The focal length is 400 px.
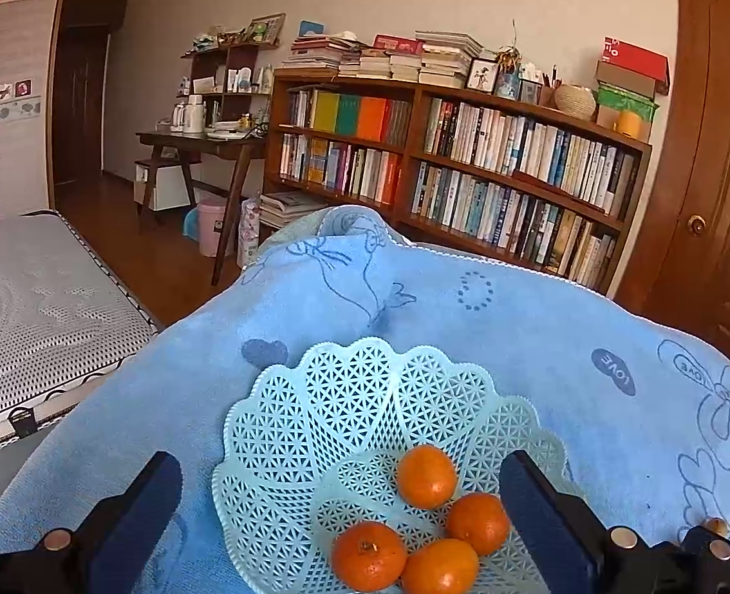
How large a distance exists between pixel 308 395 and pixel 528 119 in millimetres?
1277

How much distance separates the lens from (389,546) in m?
0.168

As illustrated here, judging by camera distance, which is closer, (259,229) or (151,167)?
(259,229)

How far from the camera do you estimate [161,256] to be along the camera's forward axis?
219.6 centimetres

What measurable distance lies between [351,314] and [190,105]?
2356 millimetres

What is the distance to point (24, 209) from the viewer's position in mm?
2300

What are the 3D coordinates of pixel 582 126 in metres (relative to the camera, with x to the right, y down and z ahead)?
(0.663, -0.535, 0.999)

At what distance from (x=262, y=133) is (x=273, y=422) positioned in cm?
199.4

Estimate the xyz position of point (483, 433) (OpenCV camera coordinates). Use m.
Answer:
(0.086, 0.096, 0.264)

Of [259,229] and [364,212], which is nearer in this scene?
[364,212]

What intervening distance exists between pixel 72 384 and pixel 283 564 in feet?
2.679

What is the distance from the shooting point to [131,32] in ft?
10.509

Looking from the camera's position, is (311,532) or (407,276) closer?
(311,532)

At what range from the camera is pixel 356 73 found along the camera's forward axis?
57.05 inches

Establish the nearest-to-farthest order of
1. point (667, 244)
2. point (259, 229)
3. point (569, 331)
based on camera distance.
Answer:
1. point (569, 331)
2. point (667, 244)
3. point (259, 229)

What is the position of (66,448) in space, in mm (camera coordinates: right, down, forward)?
(-152, 73, 149)

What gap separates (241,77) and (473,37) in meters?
1.381

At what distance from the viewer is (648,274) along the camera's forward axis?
1159 mm

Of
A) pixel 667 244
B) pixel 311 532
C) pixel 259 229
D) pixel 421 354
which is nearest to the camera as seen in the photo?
pixel 311 532

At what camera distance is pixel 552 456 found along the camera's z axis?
22.6 centimetres

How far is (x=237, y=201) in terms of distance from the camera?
1909 millimetres

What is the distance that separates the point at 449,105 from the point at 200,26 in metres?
2.374

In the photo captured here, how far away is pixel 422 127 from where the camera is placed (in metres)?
1.394
